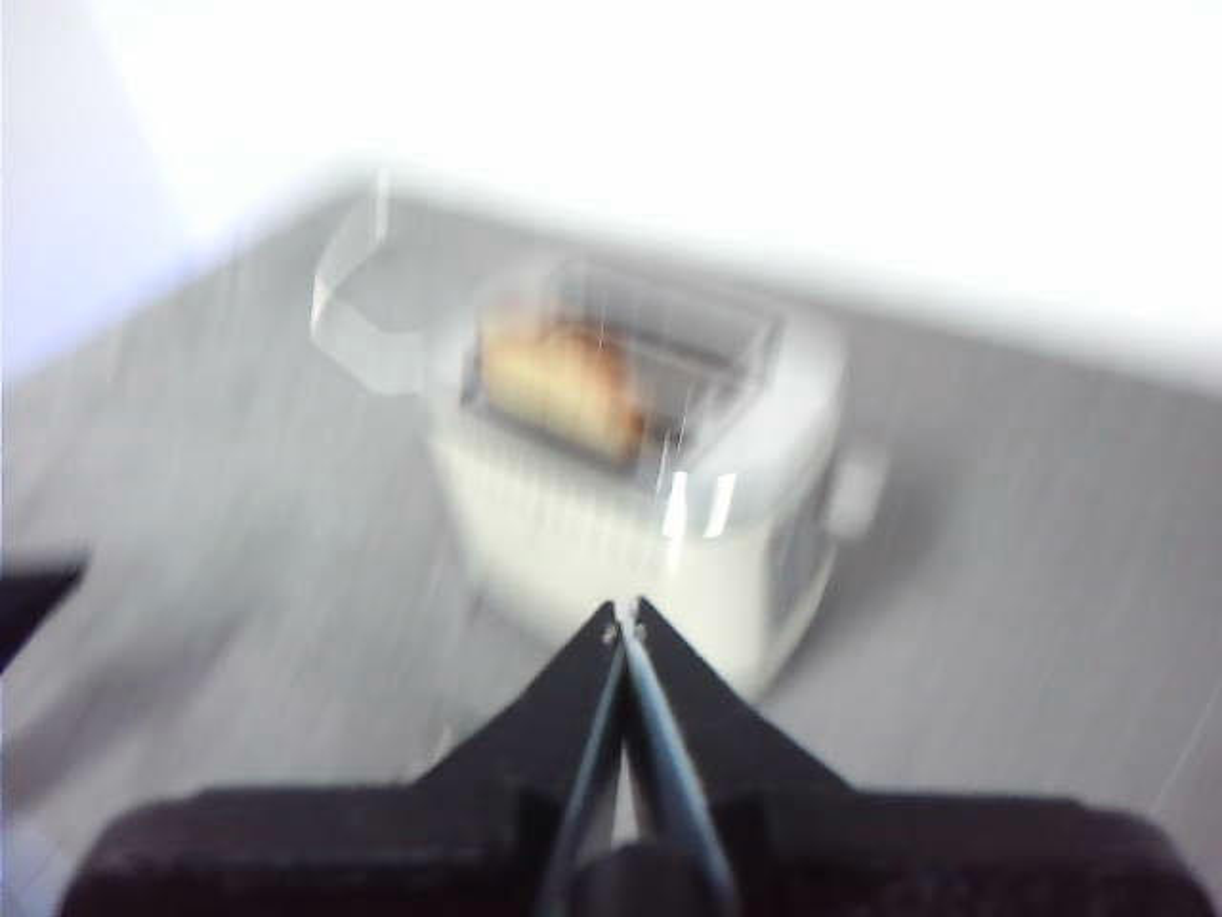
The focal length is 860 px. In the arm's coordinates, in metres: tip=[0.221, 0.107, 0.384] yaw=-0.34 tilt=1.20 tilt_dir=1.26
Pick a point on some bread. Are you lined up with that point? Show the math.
Bread: pixel (548, 373)
Where the gripper would land if it went straight down: below the picture
Offset right in the picture ≈ -0.058 m
Offset up in the picture ≈ 0.321 m
Picture right, in the arm's axes = (cos(yaw), sin(yaw)) = (cos(-0.34), sin(-0.34)) = (0.943, -0.333)
Picture up, in the arm's axes = (-sin(yaw), cos(yaw)) = (0.333, 0.943)
Move = offset right * picture right + offset up * picture up = -0.058 * (0.943, -0.333) + 0.321 * (0.333, 0.943) = (0.052, 0.322) m
New position = tip + move = (0.221, 0.107) + (0.052, 0.322) = (0.273, 0.429) m
Length of the move = sqrt(0.052^2 + 0.322^2) = 0.326 m
Lined up (within 0.02 m)? 0.326 >= 0.02, so no
